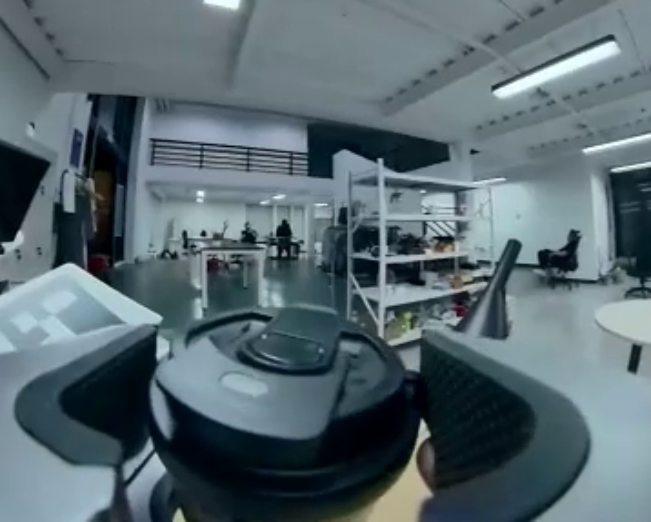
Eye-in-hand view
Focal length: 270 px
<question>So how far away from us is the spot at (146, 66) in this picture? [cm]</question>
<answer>Roughly 196.4 cm.</answer>
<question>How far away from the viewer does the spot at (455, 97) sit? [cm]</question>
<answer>Roughly 269.9 cm.</answer>
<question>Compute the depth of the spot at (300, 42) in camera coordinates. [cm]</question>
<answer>Roughly 179.1 cm.</answer>
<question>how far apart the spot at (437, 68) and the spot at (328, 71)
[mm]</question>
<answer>Roughly 1076 mm.</answer>
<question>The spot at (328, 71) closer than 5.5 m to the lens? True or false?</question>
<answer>True.</answer>
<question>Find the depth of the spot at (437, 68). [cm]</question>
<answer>Roughly 218.3 cm.</answer>
